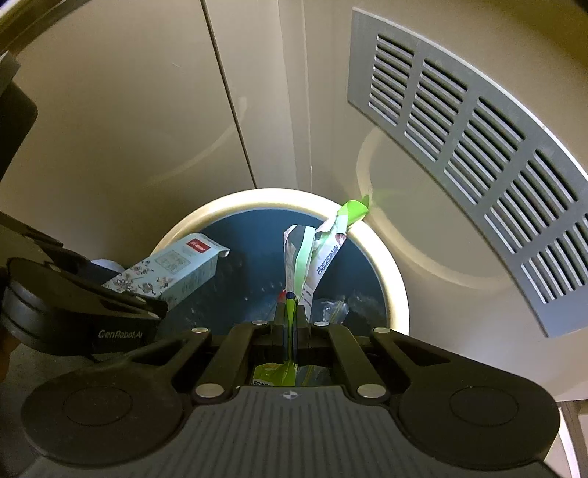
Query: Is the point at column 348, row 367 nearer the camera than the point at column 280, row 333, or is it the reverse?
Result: The point at column 348, row 367
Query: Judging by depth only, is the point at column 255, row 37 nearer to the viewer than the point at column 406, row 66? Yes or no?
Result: No
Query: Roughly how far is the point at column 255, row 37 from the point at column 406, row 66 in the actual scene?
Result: 0.165 metres
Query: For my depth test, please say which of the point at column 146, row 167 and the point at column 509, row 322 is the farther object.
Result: The point at column 146, row 167
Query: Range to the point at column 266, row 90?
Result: 0.274 metres
